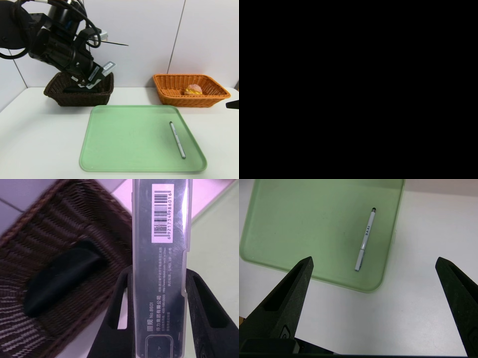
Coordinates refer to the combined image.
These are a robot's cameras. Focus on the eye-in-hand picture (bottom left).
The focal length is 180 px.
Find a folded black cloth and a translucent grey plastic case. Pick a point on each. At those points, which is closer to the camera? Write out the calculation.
Folded black cloth: at (59, 276), depth ≈ 31.6 cm
Translucent grey plastic case: at (160, 276), depth ≈ 9.3 cm
Compare the depths: 9.3 < 31.6
Closer: translucent grey plastic case
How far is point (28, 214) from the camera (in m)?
0.269
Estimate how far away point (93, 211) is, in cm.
33.1
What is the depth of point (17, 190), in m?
0.249
